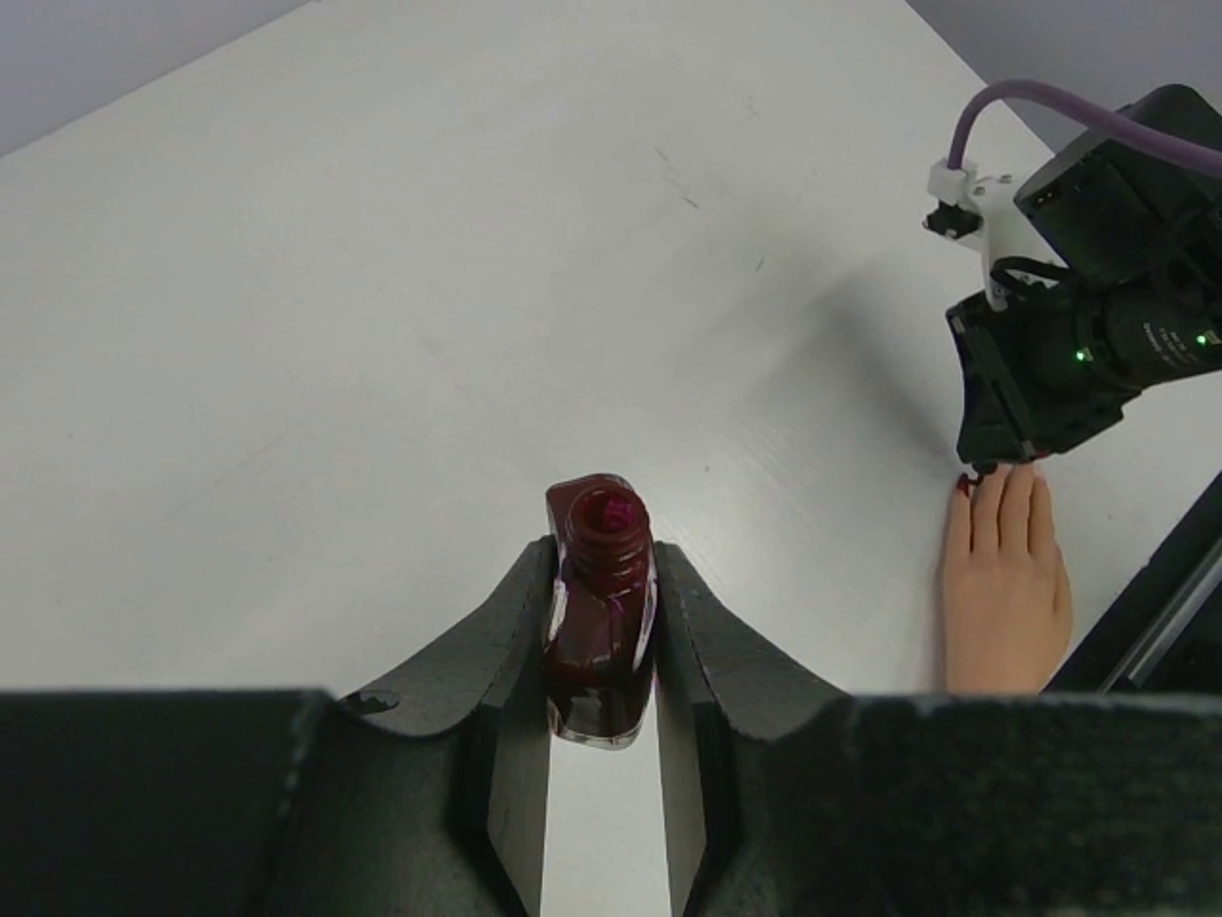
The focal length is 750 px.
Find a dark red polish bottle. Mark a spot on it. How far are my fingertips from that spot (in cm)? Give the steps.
Where the fingertips would meet: pixel (607, 556), depth ~ 14.9 cm
Dark red polish bottle: pixel (604, 597), depth ~ 12.1 cm
Forward = object depth - fingertip depth = 12.1 - 14.9 = -2.8 cm
Right of the fingertips ~ 0.0 cm
Down from the fingertips ~ 0.3 cm
Total distance = sqrt(forward**2 + right**2 + down**2) = sqrt((-2.8)**2 + 0.0**2 + 0.3**2) = 2.8 cm
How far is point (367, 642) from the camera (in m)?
0.434
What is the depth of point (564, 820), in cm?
42.9
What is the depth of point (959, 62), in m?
0.618
